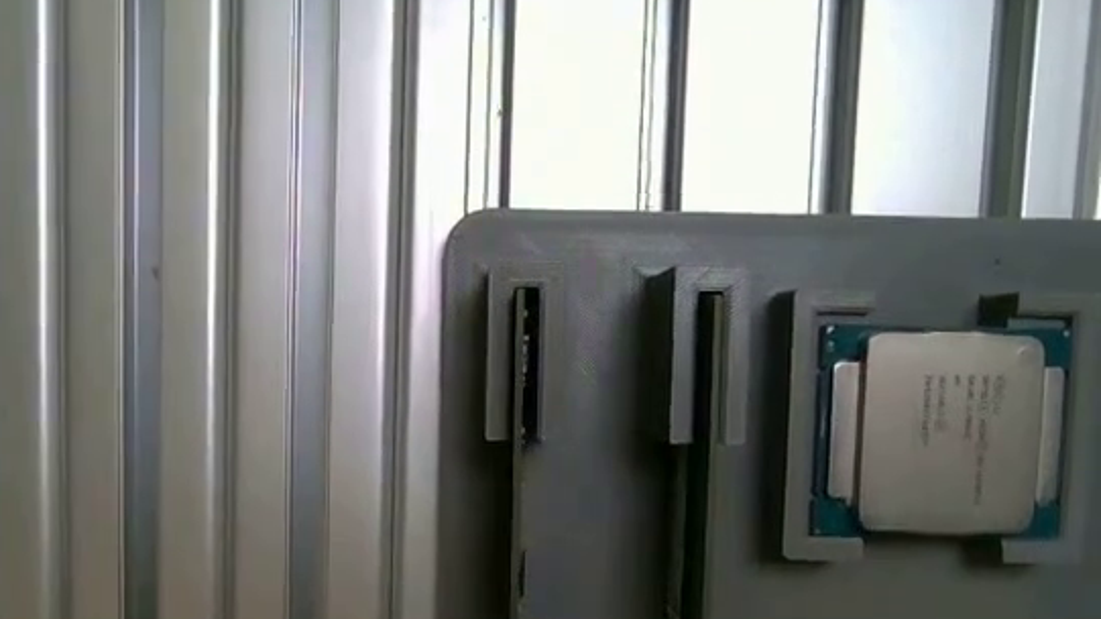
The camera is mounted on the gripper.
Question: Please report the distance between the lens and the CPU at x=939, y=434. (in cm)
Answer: Approx. 16.6 cm

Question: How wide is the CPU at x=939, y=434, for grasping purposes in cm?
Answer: Approx. 5.1 cm

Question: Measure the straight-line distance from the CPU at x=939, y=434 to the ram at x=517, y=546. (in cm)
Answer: Approx. 9.1 cm

